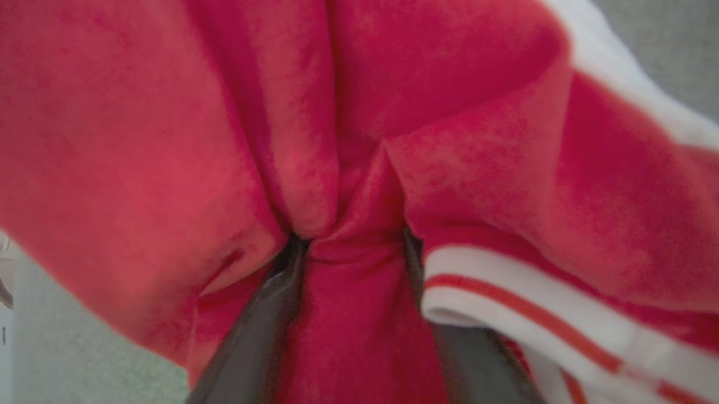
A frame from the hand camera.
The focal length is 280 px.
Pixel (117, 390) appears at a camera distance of 12.9 cm.
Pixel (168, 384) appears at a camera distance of 12.2 cm.
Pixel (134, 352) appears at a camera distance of 12.7 cm.
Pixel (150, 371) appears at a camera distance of 12.5 cm.
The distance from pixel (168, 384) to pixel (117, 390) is 3.5 cm.
